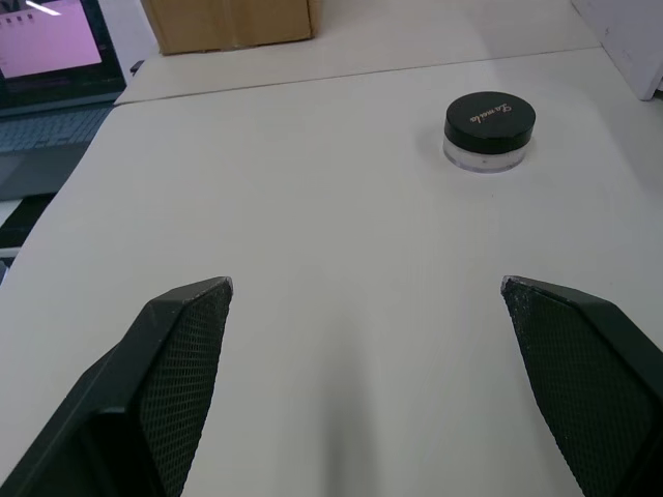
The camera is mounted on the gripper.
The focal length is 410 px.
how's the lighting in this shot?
it's a bit dim and soft, but everything on the table is still easy to make out.
Need depth of the loose compact at [488, 127] from the camera.
The camera is separated from the loose compact at [488, 127] by 24 cm.
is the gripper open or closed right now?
wide open
Which lies at a shorter distance from the camera: the surface at [556, 71] or the surface at [196, 352]?
Looking at the surface at [556, 71] and the surface at [196, 352], what sits nearer the lens is the surface at [196, 352].
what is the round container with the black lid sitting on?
a white tabletop
What's the depth of the surface at [557, 378] in this frame?
Measured from the camera, the surface at [557, 378] is 8 cm away.
